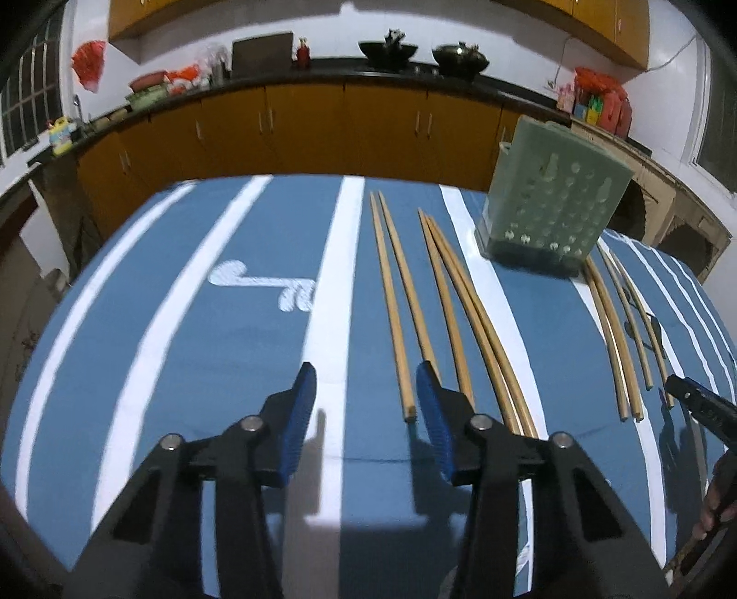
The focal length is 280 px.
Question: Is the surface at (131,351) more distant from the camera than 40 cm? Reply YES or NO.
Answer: NO

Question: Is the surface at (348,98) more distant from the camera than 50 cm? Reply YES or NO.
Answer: YES

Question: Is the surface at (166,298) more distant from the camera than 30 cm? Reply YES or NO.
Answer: NO

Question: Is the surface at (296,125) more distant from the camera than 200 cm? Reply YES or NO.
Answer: NO

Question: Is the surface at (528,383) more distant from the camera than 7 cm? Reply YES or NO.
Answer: YES

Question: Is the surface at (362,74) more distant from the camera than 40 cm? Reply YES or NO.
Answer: YES

